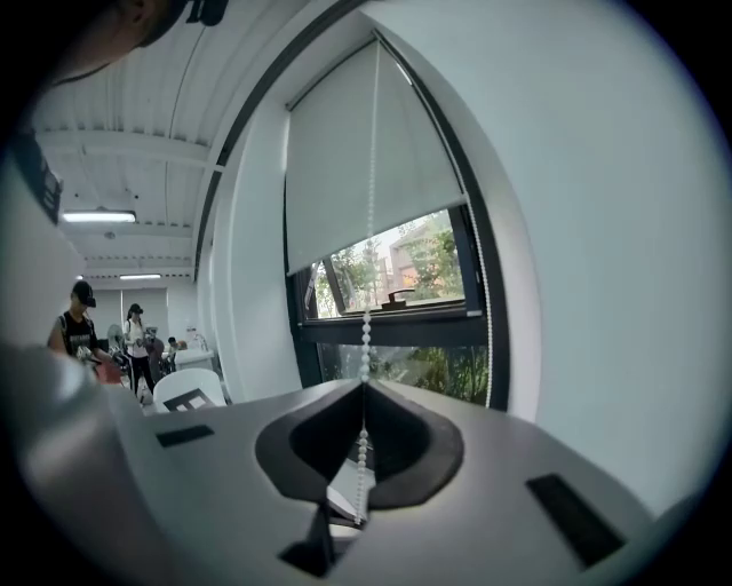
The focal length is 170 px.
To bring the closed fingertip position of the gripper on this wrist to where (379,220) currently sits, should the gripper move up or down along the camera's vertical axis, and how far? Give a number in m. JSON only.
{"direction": "up", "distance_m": 0.256}

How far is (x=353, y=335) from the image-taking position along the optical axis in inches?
22.32

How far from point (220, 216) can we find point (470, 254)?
6.168 ft

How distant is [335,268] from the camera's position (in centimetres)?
89.8

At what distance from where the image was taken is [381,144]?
42.9cm

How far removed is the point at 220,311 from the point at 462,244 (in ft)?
5.22

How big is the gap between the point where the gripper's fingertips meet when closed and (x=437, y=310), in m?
0.35

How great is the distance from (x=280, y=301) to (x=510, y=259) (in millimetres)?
798

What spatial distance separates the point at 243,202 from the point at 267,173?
0.746 ft

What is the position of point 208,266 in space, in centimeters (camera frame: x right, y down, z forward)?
(-273.5, -48.5, 230.1)

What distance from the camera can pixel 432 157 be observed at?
0.35m

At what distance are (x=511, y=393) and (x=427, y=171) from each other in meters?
0.54

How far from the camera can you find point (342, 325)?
59.5 centimetres

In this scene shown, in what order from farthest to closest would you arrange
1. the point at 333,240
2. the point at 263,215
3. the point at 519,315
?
the point at 263,215 > the point at 333,240 > the point at 519,315

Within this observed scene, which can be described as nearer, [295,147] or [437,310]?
[437,310]

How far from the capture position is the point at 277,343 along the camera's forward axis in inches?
26.60

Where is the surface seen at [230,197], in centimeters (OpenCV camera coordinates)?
(-131.7, -92.5, 125.1)

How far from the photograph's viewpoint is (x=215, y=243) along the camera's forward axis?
1148 mm

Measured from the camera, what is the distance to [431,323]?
41.2 cm

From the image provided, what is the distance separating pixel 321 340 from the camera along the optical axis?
669 millimetres

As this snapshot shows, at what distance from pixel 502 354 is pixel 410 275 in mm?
448

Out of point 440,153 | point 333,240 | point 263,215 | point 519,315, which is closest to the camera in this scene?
point 519,315

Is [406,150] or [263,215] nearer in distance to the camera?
[406,150]

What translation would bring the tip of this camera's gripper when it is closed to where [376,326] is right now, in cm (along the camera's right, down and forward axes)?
(3.1, 4.3, 40.1)

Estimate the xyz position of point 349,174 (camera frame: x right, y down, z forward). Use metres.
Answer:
(-0.065, -0.400, 0.505)

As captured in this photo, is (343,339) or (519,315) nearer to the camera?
(519,315)

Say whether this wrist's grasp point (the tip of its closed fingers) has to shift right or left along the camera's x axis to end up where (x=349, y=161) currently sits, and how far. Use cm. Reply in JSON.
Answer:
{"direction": "left", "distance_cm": 5.9}
